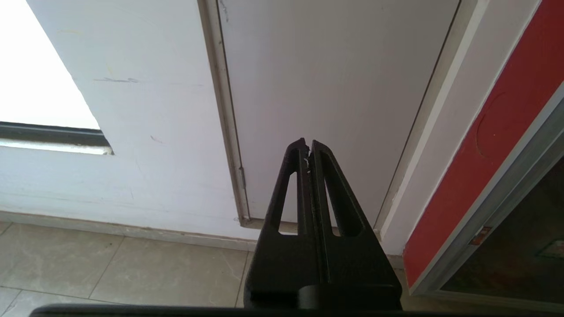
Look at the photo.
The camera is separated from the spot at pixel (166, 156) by 0.931 m.
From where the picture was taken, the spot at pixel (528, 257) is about 0.746 m away.
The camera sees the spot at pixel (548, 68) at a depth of 0.481 m.
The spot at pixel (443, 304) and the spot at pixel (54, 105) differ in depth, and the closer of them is the spot at pixel (54, 105).
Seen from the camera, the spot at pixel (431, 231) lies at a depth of 0.861 m.
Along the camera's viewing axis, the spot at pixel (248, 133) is 0.859 m out.
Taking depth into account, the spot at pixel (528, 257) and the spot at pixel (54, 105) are 1.463 m apart.
